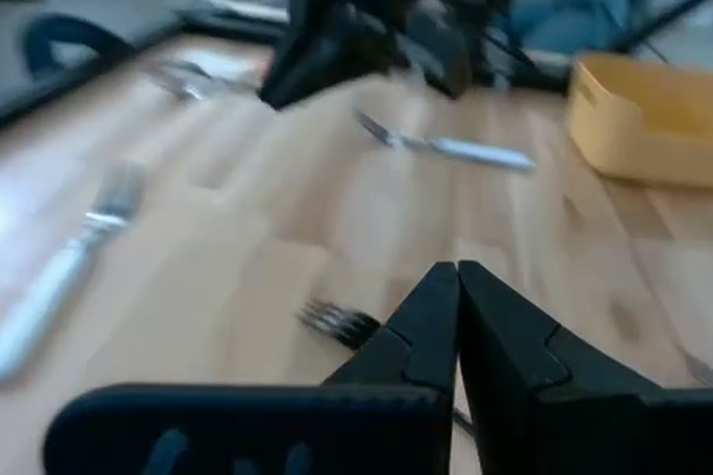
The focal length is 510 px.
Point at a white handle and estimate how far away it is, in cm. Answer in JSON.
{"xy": [10, 344], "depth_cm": 23.6}
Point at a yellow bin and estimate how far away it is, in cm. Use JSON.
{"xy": [635, 108], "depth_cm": 42.4}
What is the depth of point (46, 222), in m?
0.319
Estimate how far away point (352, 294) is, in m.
0.305
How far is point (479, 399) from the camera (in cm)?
8.2
